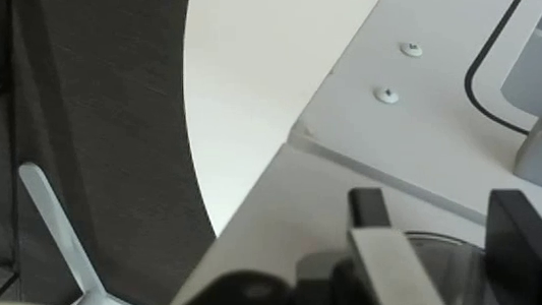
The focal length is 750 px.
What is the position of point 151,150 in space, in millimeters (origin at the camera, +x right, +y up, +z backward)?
(-297, 5, -1876)

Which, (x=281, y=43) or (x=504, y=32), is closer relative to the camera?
(x=504, y=32)

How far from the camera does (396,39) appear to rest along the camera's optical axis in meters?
0.26

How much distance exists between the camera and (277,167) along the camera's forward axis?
0.659 feet

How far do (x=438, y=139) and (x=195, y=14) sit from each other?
454 mm

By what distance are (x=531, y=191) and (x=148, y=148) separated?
170.7 cm

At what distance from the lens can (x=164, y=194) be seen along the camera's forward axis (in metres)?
1.95

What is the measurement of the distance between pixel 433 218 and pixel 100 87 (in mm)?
1699

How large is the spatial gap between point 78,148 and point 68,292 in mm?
623

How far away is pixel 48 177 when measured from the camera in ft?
6.89

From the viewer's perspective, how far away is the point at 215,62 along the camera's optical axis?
0.67 m

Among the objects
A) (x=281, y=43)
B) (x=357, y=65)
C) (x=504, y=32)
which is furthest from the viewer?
(x=281, y=43)

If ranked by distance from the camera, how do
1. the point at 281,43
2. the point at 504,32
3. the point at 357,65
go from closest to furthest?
the point at 357,65 → the point at 504,32 → the point at 281,43

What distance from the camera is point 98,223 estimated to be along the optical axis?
2.13 meters

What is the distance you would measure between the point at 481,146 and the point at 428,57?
0.05 m

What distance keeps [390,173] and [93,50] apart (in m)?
1.64

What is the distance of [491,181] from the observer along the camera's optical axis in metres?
0.21

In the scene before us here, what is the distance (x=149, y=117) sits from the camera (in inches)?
71.51

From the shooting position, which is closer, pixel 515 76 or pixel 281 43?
pixel 515 76

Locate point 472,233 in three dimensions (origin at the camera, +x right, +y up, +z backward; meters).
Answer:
(0.053, -0.021, -0.195)

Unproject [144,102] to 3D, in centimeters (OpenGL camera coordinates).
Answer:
(-29.9, 12.1, -179.2)

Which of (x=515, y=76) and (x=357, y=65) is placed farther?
(x=515, y=76)

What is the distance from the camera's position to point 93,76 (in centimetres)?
181.2
